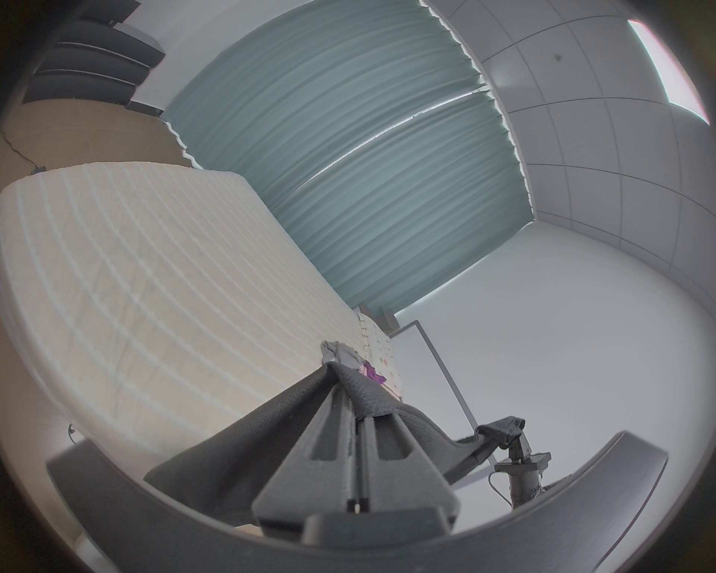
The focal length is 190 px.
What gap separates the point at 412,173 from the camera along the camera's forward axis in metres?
1.59

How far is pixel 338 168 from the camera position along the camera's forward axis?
4.958 ft

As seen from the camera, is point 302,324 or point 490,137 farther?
point 490,137

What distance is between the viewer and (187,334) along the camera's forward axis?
1.177ft

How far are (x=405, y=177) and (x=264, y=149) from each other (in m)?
1.27

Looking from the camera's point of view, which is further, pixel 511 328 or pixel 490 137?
pixel 490 137

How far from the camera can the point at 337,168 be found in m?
1.51

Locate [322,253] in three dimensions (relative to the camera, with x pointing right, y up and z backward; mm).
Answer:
(-341, 325, -1863)

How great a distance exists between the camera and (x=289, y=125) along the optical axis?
1.29 meters

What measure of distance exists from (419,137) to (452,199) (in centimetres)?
67.5

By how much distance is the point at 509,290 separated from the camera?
1.53 m

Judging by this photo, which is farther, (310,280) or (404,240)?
(404,240)

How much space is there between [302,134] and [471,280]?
2174 millimetres

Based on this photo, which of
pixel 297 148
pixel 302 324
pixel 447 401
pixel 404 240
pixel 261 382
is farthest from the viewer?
pixel 404 240

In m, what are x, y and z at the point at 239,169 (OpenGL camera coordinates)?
(-1.044, 1.046, -1.394)

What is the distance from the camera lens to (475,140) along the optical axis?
144.9 cm

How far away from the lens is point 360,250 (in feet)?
6.21

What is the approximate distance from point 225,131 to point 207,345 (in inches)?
74.78

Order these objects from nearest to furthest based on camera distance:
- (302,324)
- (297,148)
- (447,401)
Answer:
(302,324) → (447,401) → (297,148)

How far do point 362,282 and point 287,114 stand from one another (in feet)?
5.71

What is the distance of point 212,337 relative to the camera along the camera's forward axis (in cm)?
42.2

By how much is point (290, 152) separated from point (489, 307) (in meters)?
2.23

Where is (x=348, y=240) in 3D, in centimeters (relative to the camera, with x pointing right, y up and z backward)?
(-8.8, 44.1, -183.0)
